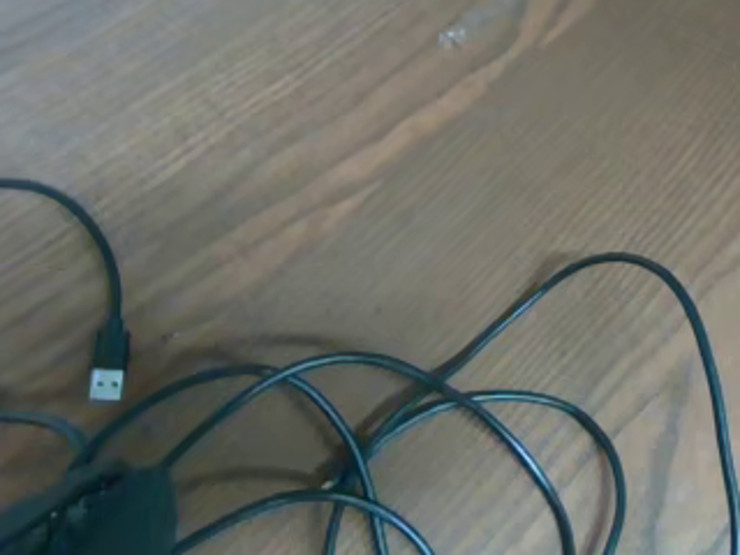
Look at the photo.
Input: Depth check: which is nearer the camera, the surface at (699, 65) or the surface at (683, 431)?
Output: The surface at (683, 431).
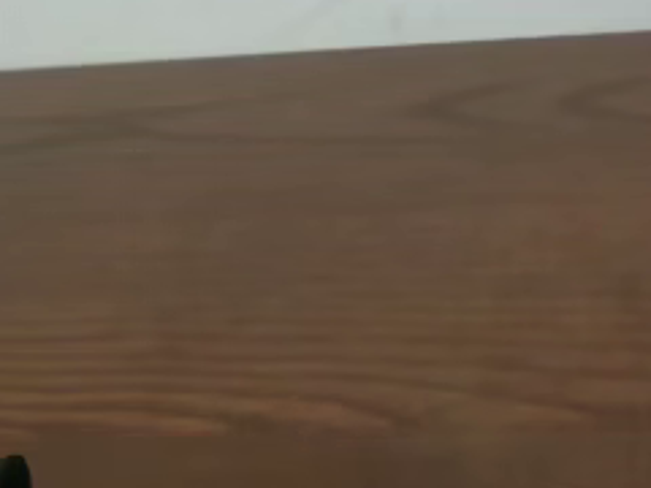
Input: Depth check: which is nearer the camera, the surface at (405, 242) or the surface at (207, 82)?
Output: The surface at (405, 242).
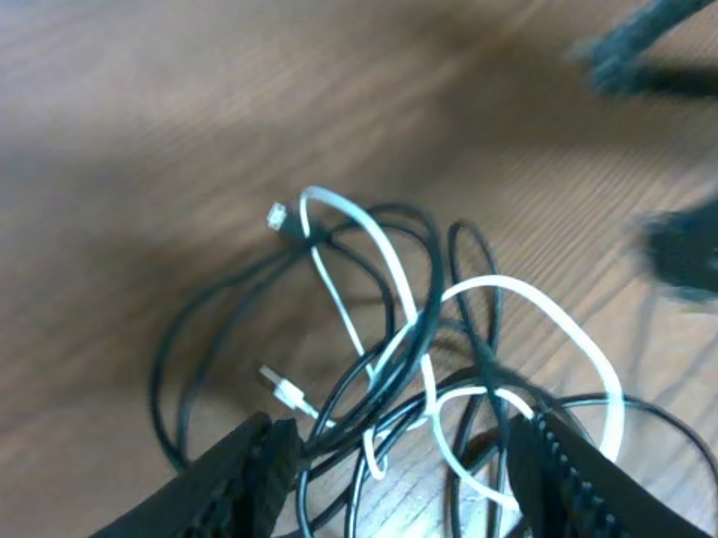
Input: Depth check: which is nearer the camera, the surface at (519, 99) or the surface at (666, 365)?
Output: The surface at (666, 365).
